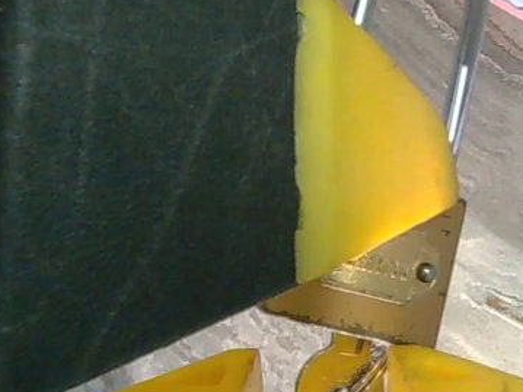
Taken left-right from the claw, the brass padlock @ (384,282) is located 0.9 centimeters to the right.
Seen from the wrist camera, the brass padlock @ (384,282) sits off the gripper axis vertically, at 1.6 centimeters up.
